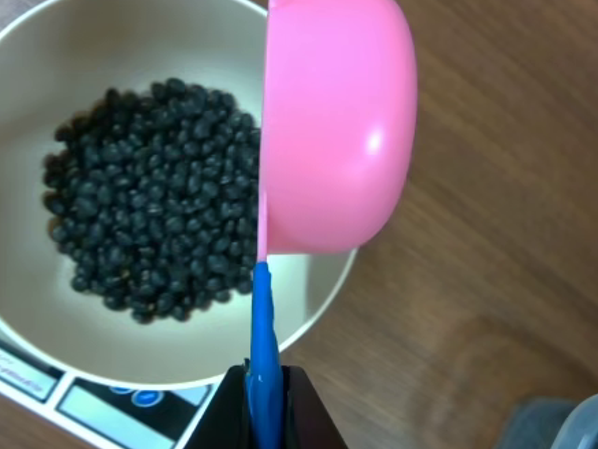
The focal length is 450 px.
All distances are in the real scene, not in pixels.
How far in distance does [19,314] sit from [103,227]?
0.060 metres

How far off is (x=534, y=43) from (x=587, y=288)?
19.5cm

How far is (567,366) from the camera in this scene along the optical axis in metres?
0.341

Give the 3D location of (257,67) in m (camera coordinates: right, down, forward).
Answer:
(-0.020, -0.075, 0.211)

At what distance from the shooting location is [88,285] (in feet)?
0.690

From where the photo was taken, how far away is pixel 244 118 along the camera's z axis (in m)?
0.230

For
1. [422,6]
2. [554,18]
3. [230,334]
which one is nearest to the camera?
[230,334]

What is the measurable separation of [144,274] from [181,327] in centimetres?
3.3

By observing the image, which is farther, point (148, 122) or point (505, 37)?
point (505, 37)

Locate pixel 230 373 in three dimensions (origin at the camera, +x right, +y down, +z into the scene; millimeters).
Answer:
(-13, 29, 86)

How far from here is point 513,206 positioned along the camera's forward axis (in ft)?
1.119

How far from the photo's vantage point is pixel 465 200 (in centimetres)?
33.1

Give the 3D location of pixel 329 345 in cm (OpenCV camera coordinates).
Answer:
(1.9, 7.9, 29.2)

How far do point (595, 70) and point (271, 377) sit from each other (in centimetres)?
41.5

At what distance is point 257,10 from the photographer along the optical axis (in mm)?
188

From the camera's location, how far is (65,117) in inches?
8.15

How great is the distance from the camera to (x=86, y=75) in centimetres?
20.3

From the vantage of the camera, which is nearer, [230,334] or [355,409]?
[230,334]

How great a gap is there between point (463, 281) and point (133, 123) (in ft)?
0.799

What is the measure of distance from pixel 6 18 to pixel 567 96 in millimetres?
405

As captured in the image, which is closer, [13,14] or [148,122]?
[148,122]

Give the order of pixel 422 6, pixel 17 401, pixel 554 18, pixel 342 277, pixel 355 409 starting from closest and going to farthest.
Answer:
pixel 342 277 → pixel 17 401 → pixel 355 409 → pixel 422 6 → pixel 554 18

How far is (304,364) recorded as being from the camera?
11.27 inches
